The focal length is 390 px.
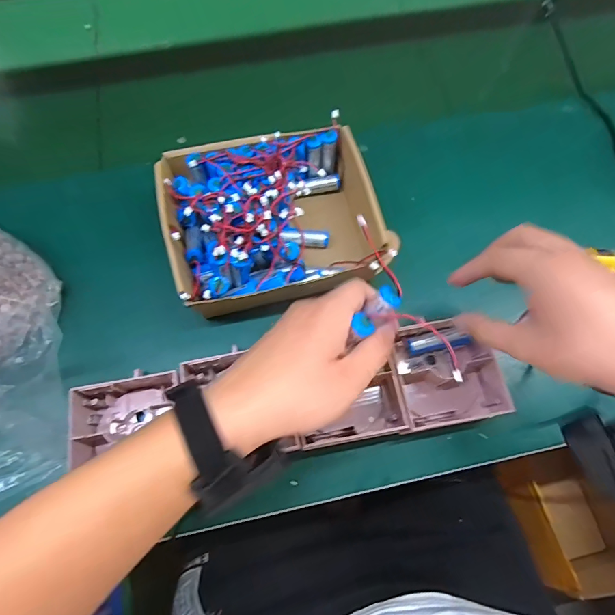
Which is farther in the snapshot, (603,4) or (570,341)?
(603,4)

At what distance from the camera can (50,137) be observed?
0.790 metres

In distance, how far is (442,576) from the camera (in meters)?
0.467

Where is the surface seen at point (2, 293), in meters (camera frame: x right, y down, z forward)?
(-0.322, -0.015, 0.411)

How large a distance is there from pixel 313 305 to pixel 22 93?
82.9 centimetres

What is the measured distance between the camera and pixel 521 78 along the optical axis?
610 mm

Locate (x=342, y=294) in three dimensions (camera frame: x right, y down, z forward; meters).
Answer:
(0.025, -0.009, 0.282)

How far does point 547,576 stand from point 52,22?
1418mm

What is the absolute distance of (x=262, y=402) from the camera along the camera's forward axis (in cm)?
24.5

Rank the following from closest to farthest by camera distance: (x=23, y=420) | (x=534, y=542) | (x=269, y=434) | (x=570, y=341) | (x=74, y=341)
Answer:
(x=269, y=434), (x=570, y=341), (x=23, y=420), (x=74, y=341), (x=534, y=542)

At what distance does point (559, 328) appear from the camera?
271 millimetres

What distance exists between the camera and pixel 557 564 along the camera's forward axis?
779mm

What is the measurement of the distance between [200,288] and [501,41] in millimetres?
599

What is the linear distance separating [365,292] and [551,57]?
54.2 centimetres

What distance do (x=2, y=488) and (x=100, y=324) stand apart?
184 millimetres

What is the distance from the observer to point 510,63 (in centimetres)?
60.8

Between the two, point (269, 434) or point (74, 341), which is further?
point (74, 341)

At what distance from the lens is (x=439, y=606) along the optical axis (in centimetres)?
39.3

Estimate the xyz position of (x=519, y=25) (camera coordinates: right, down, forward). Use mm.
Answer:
(314, -418, 577)

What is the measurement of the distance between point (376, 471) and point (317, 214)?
0.311 m

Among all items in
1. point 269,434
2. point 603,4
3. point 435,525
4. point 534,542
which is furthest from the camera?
point 534,542

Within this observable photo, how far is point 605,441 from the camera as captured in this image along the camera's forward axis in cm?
28.3

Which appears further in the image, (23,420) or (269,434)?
(23,420)
